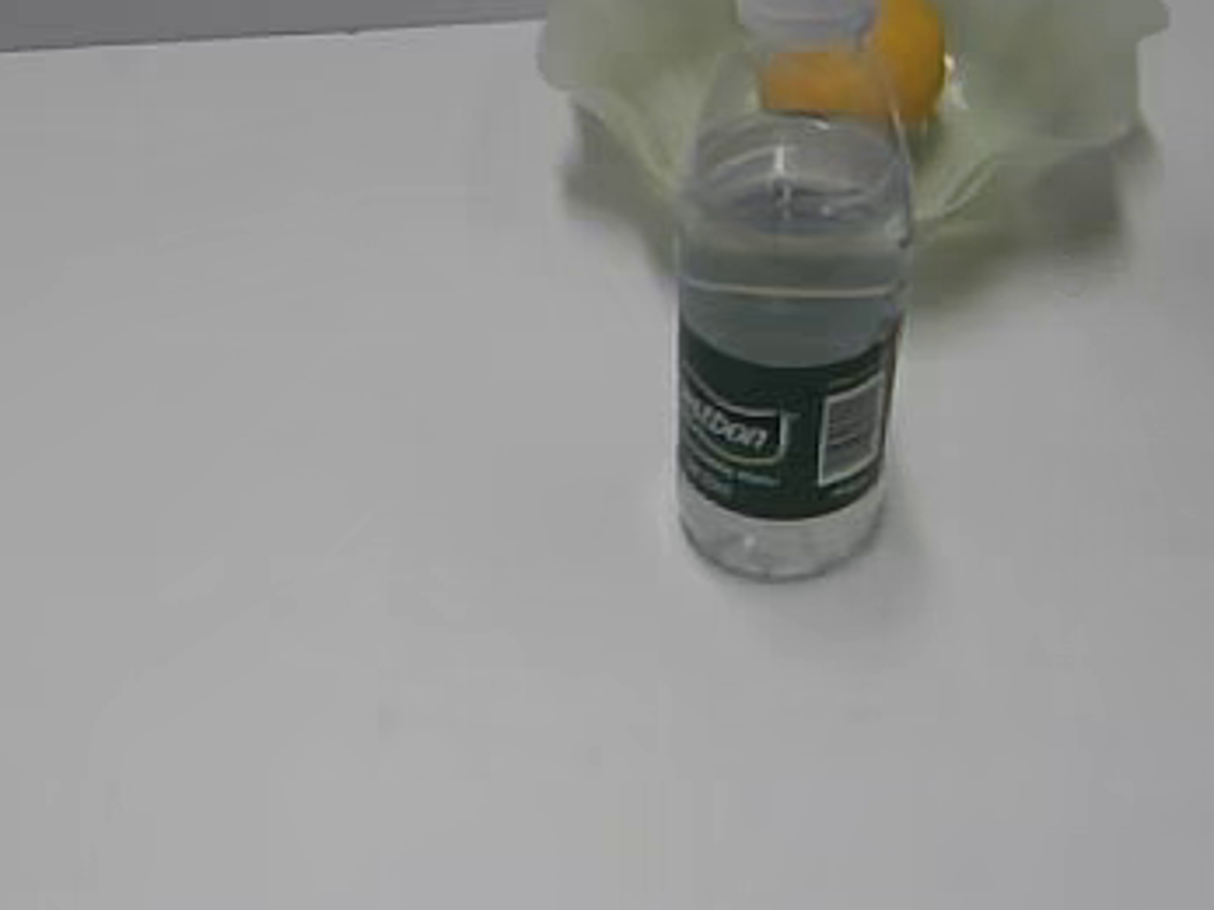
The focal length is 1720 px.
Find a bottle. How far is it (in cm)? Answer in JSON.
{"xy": [799, 180], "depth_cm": 40.0}
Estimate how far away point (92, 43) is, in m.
0.684
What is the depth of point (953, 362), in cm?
54.4
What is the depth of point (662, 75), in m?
0.637
